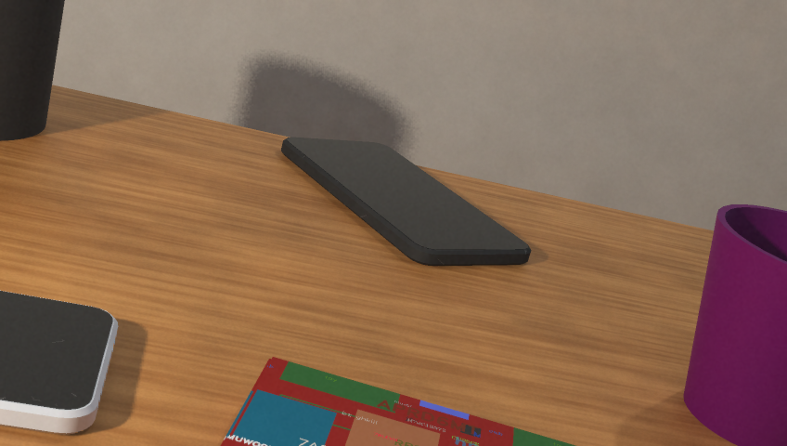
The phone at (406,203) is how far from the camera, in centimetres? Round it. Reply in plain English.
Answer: Maybe 56 cm.
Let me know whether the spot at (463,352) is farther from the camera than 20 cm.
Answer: yes
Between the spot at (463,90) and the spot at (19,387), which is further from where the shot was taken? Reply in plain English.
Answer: The farther one is the spot at (463,90).
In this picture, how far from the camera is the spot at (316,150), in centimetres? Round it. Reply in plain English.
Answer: I'd estimate 61 cm.
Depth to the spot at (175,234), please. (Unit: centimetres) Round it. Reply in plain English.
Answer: I'd say 47 cm.
